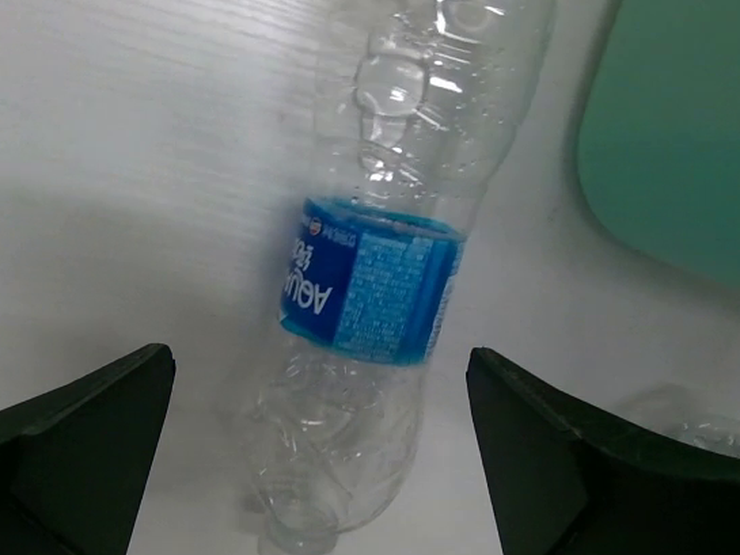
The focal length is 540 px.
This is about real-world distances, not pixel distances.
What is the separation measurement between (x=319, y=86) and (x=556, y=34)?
94 millimetres

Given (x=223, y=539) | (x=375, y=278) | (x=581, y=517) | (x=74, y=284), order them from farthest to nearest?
1. (x=223, y=539)
2. (x=74, y=284)
3. (x=375, y=278)
4. (x=581, y=517)

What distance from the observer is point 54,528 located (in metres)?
0.085

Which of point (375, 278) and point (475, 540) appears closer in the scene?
point (375, 278)

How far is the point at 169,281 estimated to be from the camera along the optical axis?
196mm

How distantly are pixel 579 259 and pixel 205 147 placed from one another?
166 millimetres

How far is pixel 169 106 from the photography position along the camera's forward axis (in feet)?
0.591

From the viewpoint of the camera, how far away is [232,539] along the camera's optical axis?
23.6 cm

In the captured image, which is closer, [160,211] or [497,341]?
[160,211]

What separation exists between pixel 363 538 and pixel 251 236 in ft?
0.522

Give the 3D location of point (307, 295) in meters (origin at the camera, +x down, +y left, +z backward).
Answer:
(0.006, 0.020, -0.165)

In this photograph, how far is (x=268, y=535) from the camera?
24.0 cm

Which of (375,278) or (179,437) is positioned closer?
(375,278)

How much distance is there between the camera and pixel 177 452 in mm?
216

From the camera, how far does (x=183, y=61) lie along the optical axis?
0.583 feet

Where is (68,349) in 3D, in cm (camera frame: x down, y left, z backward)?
(2.7, 11.4, -19.2)

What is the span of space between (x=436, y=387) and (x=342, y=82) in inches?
5.32

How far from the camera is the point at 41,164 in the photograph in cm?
17.4

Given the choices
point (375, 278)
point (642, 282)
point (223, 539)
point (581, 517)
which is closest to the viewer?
point (581, 517)

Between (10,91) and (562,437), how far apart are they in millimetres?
188

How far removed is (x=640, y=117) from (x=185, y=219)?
18.4cm

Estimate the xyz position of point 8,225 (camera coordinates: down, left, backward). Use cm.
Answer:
(-1.8, 12.5, -17.6)

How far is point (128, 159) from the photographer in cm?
18.1
